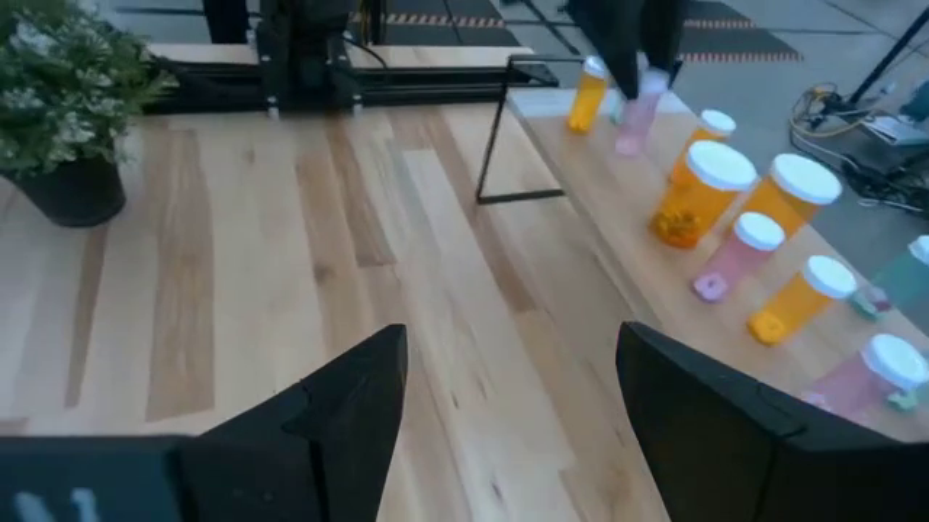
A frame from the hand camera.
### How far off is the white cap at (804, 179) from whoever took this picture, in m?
0.314 m

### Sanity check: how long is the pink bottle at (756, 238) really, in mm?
65 mm

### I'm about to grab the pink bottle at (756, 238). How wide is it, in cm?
2.5 cm

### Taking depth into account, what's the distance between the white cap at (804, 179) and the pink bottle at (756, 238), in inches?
3.3 in

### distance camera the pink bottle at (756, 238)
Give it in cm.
27.1 cm

